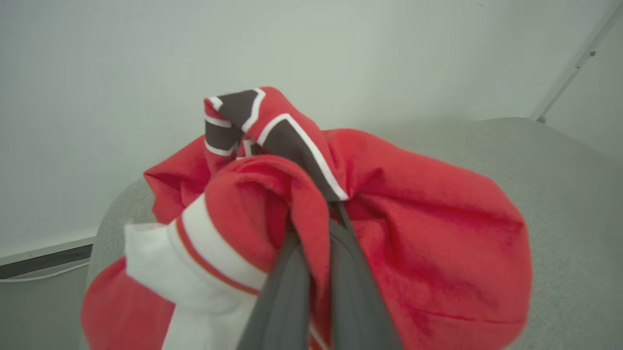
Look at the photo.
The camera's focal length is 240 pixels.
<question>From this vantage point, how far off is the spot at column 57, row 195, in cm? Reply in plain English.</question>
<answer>Roughly 41.5 cm from the viewpoint.</answer>
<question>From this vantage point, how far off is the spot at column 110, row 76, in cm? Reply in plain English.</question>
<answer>Roughly 33.5 cm from the viewpoint.</answer>
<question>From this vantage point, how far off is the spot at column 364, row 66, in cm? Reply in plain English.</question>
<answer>Roughly 47.2 cm from the viewpoint.</answer>
